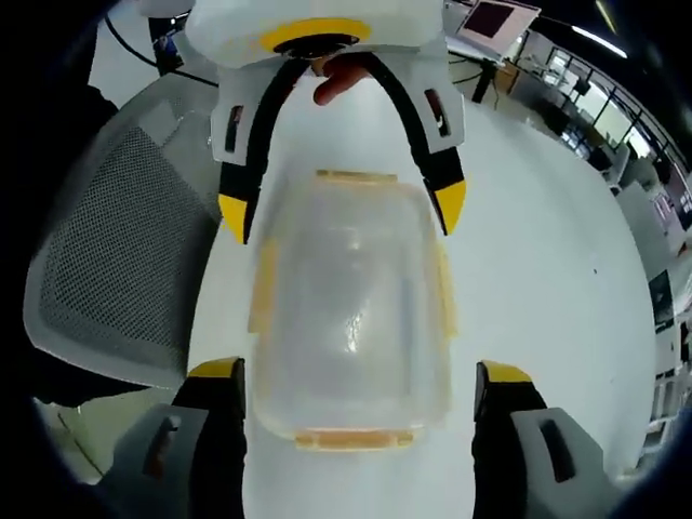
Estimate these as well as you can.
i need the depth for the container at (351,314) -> 7.6 inches
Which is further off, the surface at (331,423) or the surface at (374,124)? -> The surface at (374,124)
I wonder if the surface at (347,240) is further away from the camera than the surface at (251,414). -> Yep
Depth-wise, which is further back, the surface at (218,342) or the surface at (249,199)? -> The surface at (218,342)
